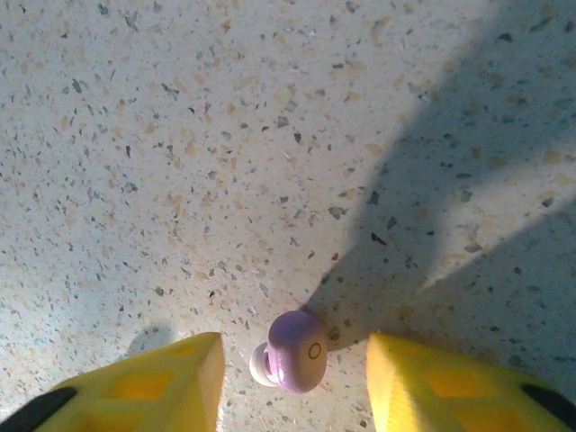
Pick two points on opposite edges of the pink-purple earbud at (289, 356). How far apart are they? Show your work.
Physical size: about 2.0 cm
Edges: (282, 387), (300, 310)
Size in pixels = sqrt((300 - 282)^2 + (387 - 310)^2) = 79 px
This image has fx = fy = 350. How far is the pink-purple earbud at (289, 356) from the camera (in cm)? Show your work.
Depth = focal length * physical size / size in pixels = 350 * 2.0 / 79 = 8.9 cm
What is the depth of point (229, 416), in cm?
12.0
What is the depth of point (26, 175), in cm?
13.9
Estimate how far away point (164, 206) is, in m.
0.112
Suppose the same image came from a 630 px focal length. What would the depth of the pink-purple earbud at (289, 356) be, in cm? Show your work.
Depth = focal length * physical size / size in pixels = 630 * 2.0 / 79 = 15.9 cm
